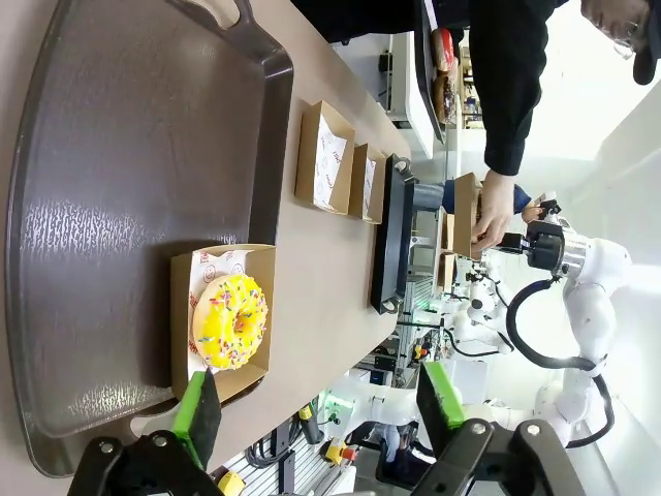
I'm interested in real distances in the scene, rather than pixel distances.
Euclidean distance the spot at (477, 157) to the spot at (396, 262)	131.4 in
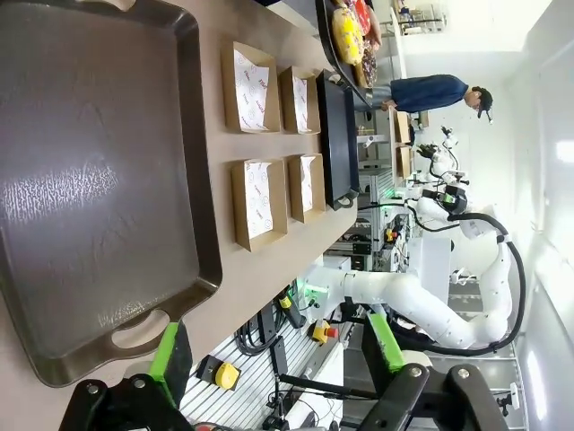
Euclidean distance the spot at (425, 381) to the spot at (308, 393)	42.6 in
